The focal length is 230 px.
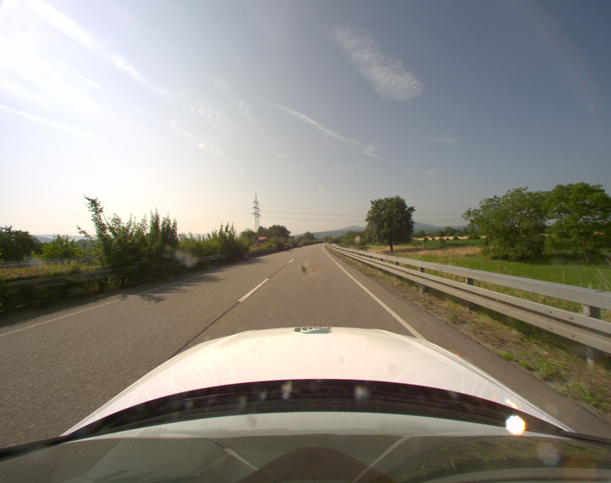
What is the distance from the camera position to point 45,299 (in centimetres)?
619

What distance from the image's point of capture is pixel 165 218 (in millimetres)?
10962

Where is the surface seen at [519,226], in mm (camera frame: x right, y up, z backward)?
(32460, 2127, -35363)

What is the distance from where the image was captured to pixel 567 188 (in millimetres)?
32817

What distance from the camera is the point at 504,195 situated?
4127cm

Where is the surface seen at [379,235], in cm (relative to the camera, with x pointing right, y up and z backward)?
(1920, 115, -6295)

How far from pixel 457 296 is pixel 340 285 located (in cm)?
416

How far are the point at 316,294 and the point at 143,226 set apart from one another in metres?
8.57

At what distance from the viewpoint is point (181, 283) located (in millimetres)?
9687

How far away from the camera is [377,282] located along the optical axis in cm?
849

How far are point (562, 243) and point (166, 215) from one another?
51.5m

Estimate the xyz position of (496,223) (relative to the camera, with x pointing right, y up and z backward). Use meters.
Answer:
(30.63, 2.69, -37.46)

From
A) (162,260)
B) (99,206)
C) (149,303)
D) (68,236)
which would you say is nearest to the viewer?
(149,303)

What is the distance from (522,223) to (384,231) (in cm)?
2947

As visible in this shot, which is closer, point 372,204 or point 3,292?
point 3,292

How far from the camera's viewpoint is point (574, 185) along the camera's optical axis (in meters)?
32.3

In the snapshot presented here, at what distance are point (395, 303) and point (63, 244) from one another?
108 feet

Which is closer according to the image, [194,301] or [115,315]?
[115,315]

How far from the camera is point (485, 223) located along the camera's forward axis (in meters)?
38.3

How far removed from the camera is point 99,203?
8398mm

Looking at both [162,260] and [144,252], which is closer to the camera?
[144,252]

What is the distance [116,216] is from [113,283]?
109 inches

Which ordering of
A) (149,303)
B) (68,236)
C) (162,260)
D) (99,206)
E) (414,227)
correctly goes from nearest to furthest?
(149,303) → (99,206) → (162,260) → (68,236) → (414,227)
